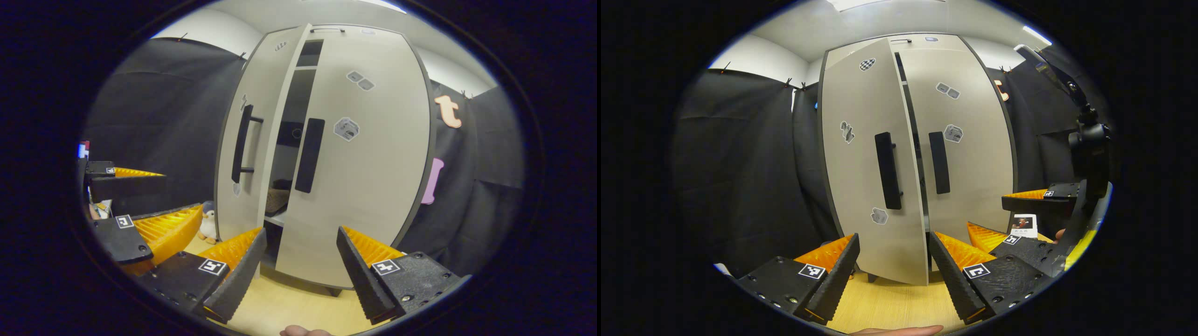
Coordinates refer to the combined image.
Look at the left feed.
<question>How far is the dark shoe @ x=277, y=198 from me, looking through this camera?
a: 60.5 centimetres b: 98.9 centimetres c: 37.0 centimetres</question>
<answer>c</answer>
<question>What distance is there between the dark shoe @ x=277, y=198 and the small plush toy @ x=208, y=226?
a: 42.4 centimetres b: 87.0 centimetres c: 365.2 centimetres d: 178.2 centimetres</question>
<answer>a</answer>
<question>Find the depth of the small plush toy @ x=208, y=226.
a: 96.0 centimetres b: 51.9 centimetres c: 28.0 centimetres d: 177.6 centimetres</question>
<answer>b</answer>
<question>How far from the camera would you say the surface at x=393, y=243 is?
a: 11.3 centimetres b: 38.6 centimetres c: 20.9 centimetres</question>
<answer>c</answer>
